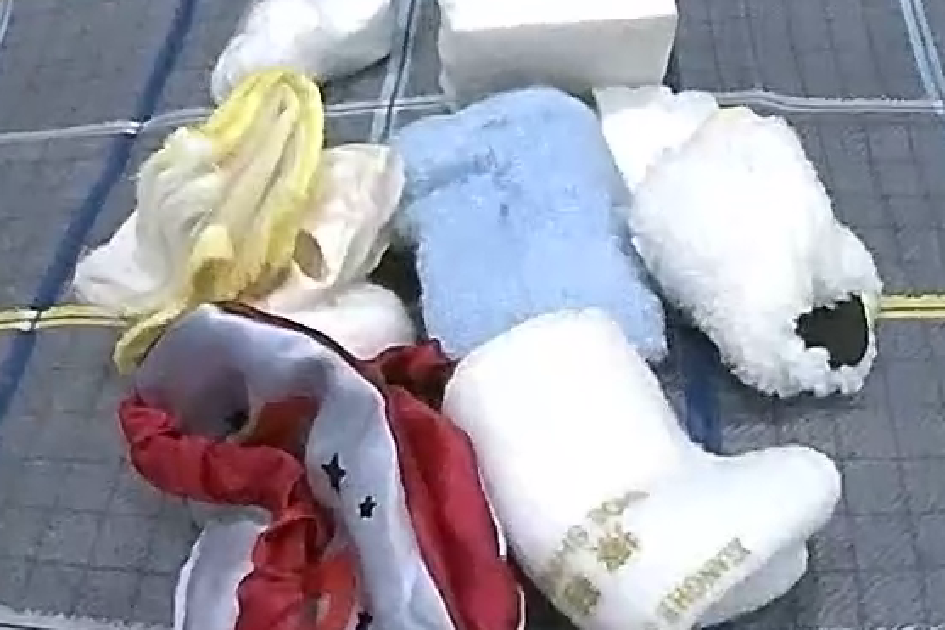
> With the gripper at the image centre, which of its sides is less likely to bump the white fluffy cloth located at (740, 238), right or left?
Left.
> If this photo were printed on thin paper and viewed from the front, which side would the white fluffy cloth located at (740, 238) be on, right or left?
Right.
